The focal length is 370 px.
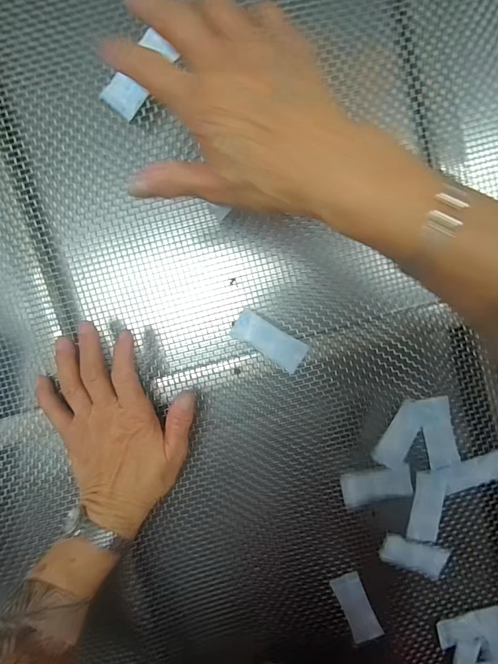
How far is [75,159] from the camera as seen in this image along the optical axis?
32.7cm

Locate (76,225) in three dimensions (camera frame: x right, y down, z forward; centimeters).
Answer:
(-14.9, -9.2, 33.2)

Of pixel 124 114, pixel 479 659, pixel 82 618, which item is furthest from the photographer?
pixel 479 659

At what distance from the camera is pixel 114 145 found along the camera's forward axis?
32.4 cm

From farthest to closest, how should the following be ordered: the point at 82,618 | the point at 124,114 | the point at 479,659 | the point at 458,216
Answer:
1. the point at 479,659
2. the point at 124,114
3. the point at 82,618
4. the point at 458,216

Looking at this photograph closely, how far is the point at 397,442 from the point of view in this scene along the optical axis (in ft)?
1.124

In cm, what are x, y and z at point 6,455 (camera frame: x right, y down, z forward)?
(-22.0, 11.4, 34.6)

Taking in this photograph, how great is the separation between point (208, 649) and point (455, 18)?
884 millimetres

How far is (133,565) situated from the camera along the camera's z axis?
35.6cm

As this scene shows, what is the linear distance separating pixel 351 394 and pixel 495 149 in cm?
49.5

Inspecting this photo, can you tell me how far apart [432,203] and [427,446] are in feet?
0.812

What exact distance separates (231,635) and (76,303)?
361mm

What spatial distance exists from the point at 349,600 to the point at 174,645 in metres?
0.179

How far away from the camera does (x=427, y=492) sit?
346 millimetres

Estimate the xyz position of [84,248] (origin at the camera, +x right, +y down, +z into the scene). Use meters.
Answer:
(-0.142, -0.072, 0.333)

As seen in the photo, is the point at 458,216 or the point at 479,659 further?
the point at 479,659

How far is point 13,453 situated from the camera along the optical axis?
1.139ft

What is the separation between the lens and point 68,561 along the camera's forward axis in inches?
11.07

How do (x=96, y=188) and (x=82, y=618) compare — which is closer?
(x=82, y=618)

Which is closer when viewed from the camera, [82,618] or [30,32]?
[82,618]

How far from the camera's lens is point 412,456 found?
0.345m

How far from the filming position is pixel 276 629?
0.366m

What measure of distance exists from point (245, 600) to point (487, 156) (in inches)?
27.28
